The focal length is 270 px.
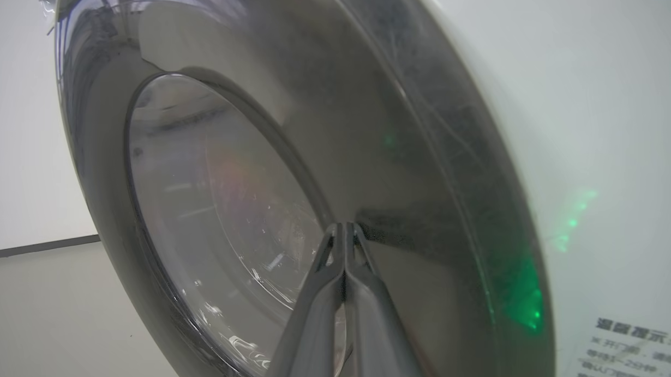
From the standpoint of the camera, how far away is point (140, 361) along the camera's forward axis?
682mm

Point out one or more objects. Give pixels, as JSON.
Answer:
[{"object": "washing machine door", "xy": [401, 171]}]

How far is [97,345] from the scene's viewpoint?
0.729 meters

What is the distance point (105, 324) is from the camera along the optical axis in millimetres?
750

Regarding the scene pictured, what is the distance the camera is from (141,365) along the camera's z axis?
67.1 cm

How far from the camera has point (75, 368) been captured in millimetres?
661
